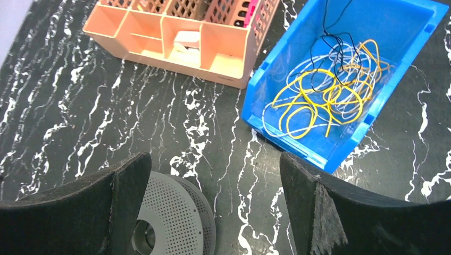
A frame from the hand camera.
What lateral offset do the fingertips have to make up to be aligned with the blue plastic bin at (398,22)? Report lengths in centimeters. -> It's 24.5 cm to the right.
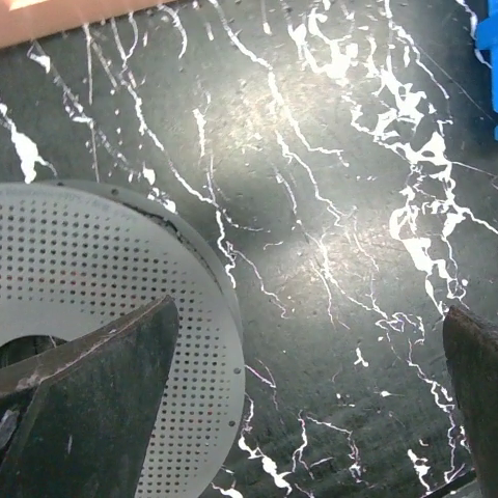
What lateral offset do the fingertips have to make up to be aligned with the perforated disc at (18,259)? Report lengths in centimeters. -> It's 13.3 cm to the left.
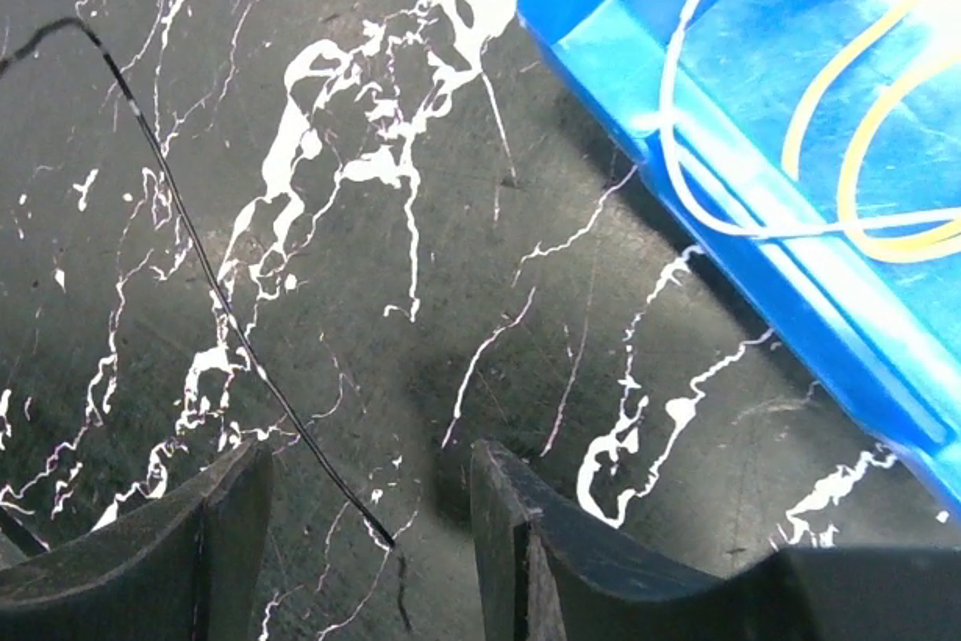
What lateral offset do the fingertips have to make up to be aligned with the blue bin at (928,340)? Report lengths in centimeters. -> It's 9.7 cm to the right.
